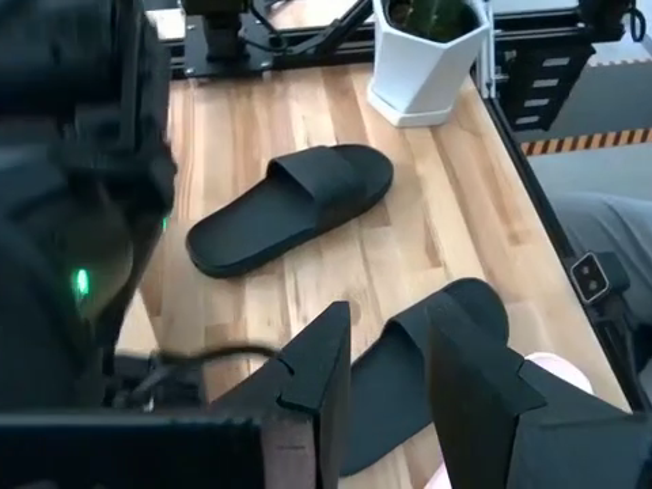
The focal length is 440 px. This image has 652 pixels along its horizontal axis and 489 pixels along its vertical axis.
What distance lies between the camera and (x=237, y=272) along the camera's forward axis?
48.0 centimetres

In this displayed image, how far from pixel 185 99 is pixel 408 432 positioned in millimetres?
540

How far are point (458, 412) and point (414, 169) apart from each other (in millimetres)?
526

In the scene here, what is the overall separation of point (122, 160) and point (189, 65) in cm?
57.0

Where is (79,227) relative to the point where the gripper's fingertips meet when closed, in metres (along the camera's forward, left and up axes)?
(0.041, 0.098, 0.026)

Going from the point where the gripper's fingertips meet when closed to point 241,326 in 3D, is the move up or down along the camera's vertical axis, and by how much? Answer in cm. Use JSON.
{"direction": "down", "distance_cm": 6.6}

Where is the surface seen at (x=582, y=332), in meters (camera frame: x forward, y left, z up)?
(0.453, -0.275, -0.094)

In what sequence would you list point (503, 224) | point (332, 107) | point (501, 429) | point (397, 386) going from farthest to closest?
1. point (332, 107)
2. point (503, 224)
3. point (397, 386)
4. point (501, 429)

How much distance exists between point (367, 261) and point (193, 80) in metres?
0.40

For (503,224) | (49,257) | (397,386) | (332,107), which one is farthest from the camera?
(332,107)

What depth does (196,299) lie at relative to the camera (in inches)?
19.02

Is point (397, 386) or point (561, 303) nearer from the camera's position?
point (397, 386)

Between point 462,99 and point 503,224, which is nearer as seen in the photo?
point 503,224

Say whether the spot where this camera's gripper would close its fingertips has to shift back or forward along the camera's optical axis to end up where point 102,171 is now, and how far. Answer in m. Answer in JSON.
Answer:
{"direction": "forward", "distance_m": 0.040}

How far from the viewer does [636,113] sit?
186.2 centimetres

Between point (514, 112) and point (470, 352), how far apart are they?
854 mm

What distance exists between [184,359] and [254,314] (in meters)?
0.08

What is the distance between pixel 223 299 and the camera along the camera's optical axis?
18.99 inches

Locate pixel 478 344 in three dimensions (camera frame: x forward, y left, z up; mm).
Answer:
(79, -28, -18)

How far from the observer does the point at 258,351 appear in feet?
1.48

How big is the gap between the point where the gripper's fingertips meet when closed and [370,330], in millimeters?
360

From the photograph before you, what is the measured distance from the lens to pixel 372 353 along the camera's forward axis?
1.369 feet

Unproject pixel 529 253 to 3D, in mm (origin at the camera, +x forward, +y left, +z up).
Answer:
(506, -240, -10)

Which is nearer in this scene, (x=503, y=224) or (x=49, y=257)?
(x=49, y=257)

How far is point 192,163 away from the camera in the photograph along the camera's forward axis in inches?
23.09

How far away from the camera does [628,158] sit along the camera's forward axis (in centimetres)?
178.4

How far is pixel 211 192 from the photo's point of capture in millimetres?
561
